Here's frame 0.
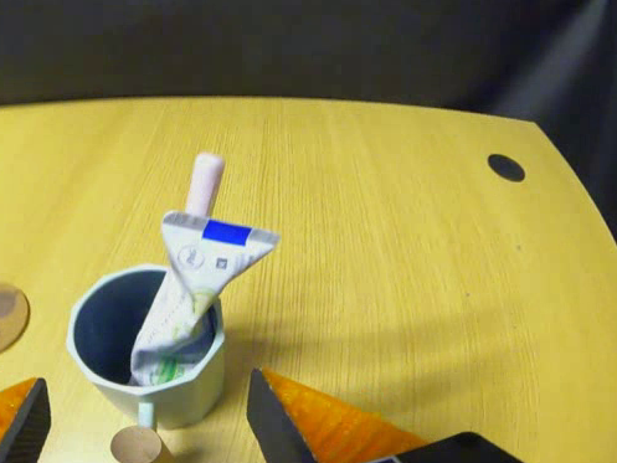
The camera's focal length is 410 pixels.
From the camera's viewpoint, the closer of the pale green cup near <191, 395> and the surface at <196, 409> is the pale green cup near <191, 395>.
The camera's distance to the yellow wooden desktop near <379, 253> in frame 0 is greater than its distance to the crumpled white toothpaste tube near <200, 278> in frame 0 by 19.9 cm.
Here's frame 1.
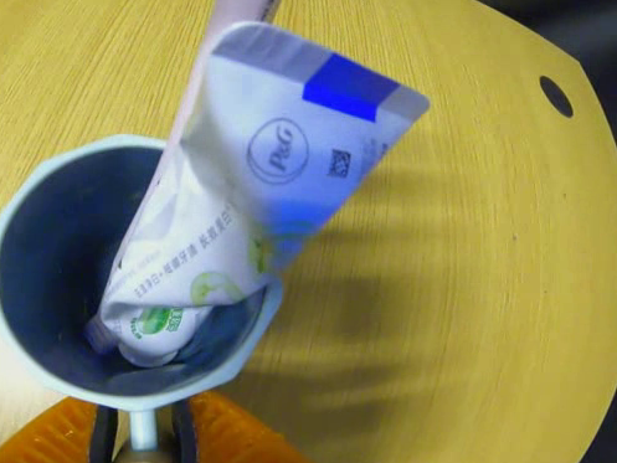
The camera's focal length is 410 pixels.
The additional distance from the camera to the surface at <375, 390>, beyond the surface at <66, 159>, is 11.3 cm.
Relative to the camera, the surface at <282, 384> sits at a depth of 18.6 cm.
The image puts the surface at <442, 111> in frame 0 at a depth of 56.5 cm.
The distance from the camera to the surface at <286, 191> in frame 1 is 6.7 cm.
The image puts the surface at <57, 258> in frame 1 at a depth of 10.8 cm.
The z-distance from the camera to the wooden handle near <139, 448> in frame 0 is 12.5 cm.
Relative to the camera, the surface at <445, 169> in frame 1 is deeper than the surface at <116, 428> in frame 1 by 17.0 cm.
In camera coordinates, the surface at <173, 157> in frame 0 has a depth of 42.5 cm.
